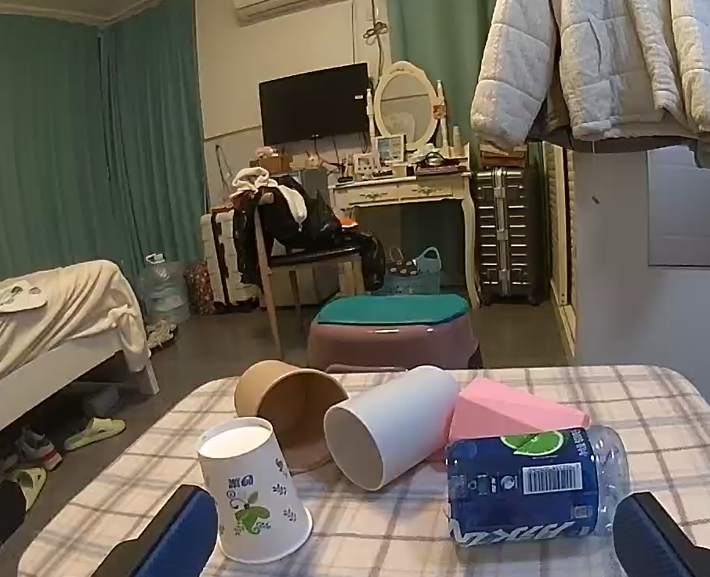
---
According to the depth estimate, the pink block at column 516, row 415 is 32.3 centimeters from the camera.
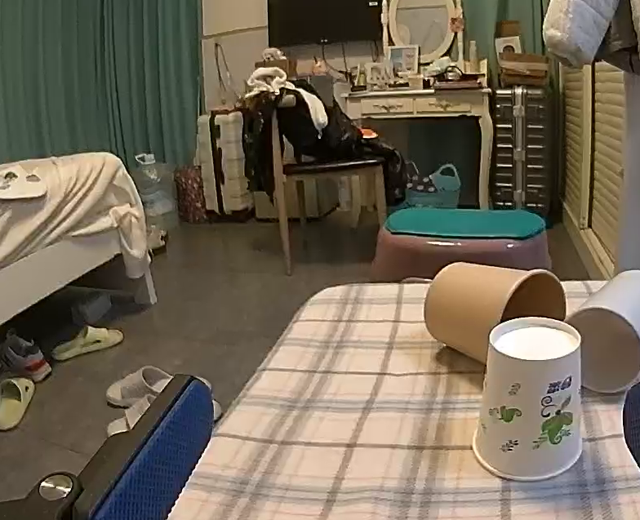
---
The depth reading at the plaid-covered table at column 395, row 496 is 26.7 centimeters.
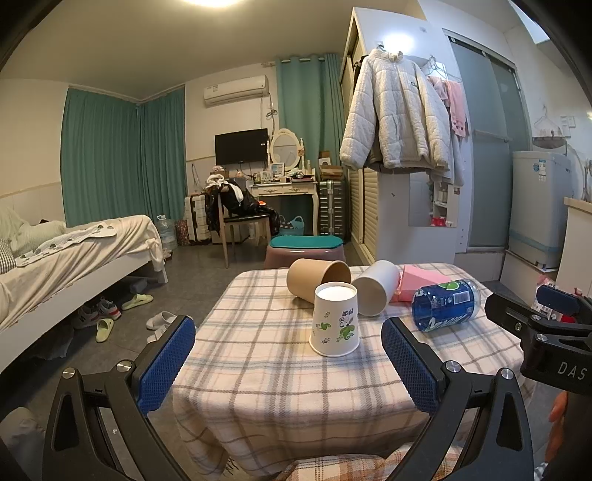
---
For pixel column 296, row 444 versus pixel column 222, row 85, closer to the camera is pixel column 296, row 444.
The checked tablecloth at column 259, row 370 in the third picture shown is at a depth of 25.4 centimeters.
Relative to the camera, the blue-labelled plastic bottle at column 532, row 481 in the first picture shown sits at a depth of 24.1 centimeters.
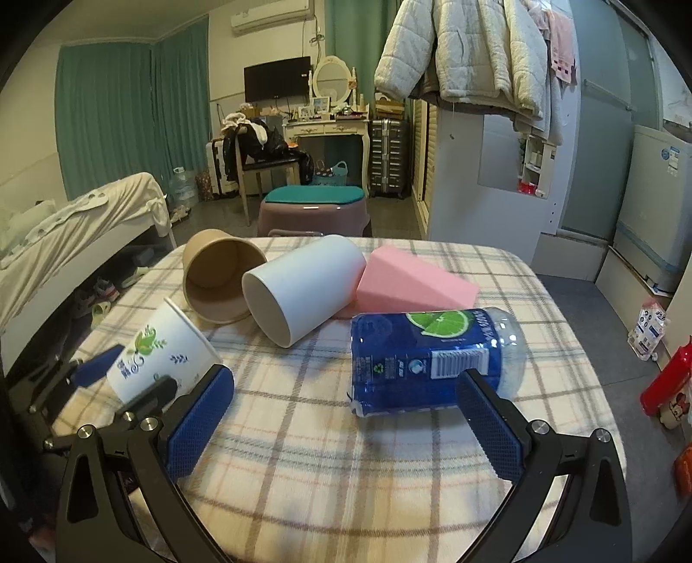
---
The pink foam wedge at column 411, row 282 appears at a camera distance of 20.5 centimeters.
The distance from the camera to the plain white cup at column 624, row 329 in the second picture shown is 29.5 centimeters.
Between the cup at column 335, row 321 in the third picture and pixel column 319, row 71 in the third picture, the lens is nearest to the cup at column 335, row 321 in the third picture.
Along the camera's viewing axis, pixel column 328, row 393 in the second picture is 37.8 centimeters out.
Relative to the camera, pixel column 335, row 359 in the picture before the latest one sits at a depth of 26.6 centimeters.
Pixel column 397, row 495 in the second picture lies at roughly 26.6 centimeters from the camera.
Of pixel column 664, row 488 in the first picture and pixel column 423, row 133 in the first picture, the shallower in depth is pixel column 664, row 488 in the first picture.
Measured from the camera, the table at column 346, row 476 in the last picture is 13.5 centimeters away.
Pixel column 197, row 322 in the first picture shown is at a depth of 291.7 centimeters.
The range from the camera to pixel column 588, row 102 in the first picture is 90.3 centimeters.
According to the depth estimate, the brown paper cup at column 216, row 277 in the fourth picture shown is 28.0 centimeters from the camera.
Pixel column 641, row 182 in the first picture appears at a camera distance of 108.4 centimeters.
